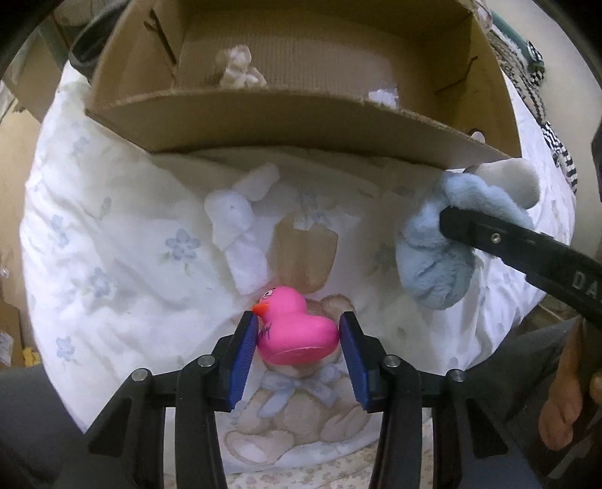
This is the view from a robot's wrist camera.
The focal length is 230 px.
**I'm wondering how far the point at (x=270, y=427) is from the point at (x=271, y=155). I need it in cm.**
The distance is about 19.0 centimeters.

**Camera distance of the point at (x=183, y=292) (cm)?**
Its depth is about 13.3 centimeters.

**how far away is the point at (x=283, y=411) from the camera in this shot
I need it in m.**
0.132 meters.

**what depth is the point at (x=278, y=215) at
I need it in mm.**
The point at (x=278, y=215) sits about 152 millimeters away.

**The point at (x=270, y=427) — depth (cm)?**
12.8 centimeters or so.

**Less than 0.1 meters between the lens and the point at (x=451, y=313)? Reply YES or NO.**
NO

